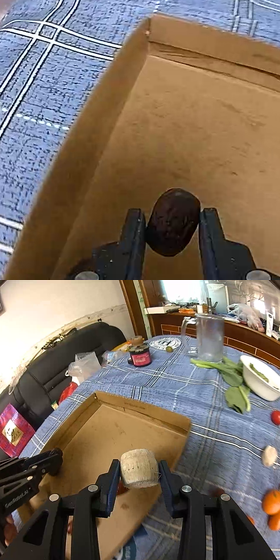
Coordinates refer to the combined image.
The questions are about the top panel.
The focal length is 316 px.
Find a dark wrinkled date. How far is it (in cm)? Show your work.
Position in the image: (174, 222)
Edges: (157, 254), (187, 191)
Apparent size = √((187 - 157)² + (254 - 191)²) = 70 px
Real size ≈ 2.7 cm
Depth = focal length · real size / apparent size = 316 · 2.7 / 70 = 12.2 cm
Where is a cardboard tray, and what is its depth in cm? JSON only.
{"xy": [256, 62], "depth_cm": 22.3}
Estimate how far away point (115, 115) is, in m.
0.196
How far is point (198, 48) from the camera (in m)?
0.225
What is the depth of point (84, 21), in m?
0.248
